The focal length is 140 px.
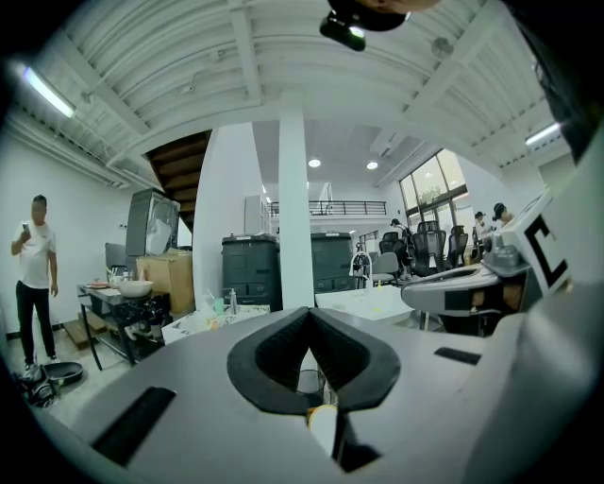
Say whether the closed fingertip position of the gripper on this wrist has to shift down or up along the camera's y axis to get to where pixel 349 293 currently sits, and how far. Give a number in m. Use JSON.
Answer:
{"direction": "down", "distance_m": 0.378}

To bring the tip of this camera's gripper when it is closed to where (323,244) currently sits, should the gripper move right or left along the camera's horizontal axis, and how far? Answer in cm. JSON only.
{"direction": "right", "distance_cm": 14.9}

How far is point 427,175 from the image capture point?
162.43 inches

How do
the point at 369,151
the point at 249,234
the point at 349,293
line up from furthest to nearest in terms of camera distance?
the point at 369,151 > the point at 249,234 > the point at 349,293

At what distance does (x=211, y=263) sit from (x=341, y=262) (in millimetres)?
1250

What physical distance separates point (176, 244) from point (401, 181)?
316.47 inches

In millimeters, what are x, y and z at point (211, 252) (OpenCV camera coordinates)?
(-931, 138, 1256)

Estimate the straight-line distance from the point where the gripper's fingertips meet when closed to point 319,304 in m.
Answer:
0.882

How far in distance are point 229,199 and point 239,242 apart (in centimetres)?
85.2

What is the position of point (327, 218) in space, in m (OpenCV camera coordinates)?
(0.984, -0.939, 6.538)

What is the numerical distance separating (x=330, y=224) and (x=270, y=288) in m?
5.661

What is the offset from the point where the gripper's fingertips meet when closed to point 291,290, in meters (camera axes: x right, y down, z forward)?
(-0.105, 0.287, 0.789)

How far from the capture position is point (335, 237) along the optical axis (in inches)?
50.67

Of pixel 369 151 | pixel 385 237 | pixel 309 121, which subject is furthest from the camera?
pixel 369 151

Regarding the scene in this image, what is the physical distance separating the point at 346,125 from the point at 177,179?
4.284m

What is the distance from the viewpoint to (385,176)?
551.8 cm

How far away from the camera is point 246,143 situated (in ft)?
7.665

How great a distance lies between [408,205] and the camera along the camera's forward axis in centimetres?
554.8

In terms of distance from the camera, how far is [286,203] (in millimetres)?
964

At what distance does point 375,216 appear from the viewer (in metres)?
6.348

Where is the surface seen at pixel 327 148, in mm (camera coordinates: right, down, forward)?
(725, -3099, 4389)

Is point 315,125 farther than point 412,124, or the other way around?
point 315,125

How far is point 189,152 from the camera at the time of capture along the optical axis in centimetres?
154.3

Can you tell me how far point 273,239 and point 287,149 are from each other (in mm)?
786

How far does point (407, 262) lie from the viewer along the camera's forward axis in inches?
96.12

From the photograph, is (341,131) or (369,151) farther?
(369,151)

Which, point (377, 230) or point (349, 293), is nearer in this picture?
point (349, 293)
